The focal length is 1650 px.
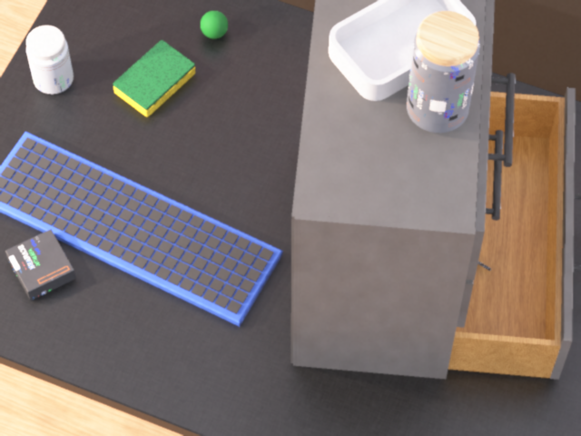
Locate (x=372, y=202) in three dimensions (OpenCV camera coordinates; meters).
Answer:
(0.097, -0.019, 1.939)

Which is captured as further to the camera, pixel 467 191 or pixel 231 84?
pixel 231 84

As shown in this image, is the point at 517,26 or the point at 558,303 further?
the point at 517,26

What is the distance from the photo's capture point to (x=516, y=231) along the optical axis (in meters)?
2.38

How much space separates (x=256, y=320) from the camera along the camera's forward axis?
7.602 feet

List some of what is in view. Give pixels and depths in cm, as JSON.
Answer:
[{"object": "box", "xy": [41, 264], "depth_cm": 232.9}, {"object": "tray", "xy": [383, 44], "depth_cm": 204.9}]

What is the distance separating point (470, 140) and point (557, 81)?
0.97m

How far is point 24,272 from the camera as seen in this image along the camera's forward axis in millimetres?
2323

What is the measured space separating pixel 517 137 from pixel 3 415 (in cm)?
119.8

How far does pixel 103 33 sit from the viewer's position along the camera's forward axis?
2563 millimetres

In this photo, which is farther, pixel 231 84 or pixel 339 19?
pixel 231 84

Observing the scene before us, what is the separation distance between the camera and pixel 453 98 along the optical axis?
75.56 inches

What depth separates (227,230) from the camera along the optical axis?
2.37 m

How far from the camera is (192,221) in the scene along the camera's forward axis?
2377 millimetres

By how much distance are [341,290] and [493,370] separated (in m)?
0.31

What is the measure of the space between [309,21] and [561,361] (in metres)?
0.70

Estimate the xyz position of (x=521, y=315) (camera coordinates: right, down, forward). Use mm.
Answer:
(324, 137, 2310)

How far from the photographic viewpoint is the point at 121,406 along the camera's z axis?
2.26 meters
